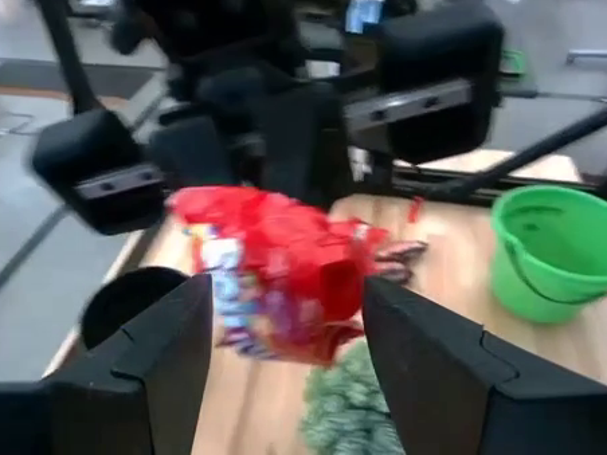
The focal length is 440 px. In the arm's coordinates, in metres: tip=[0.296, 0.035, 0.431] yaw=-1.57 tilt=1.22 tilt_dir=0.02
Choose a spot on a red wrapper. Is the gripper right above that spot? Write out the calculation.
Red wrapper: pixel (286, 259)
Where the gripper would land: (289, 293)
Gap right in the image ≈ -0.001 m
Gap up in the image ≈ 0.007 m
Image right, in the arm's axes = (cos(yaw), sin(yaw)) = (cos(-1.57), sin(-1.57)) = (0.001, -1.000)
Image up, in the arm's axes = (-sin(yaw), cos(yaw)) = (1.000, 0.001)
Move = gap right * image right + gap up * image up = -0.001 * (0.001, -1.000) + 0.007 * (1.000, 0.001) = (0.007, 0.001) m
Goal = tip + move = (0.296, 0.035) + (0.007, 0.001) = (0.303, 0.036) m
Distance to move = sqrt(0.007^2 + 0.001^2) = 0.007 m
Lined up (within 0.02 m)? 0.007 < 0.02, so yes
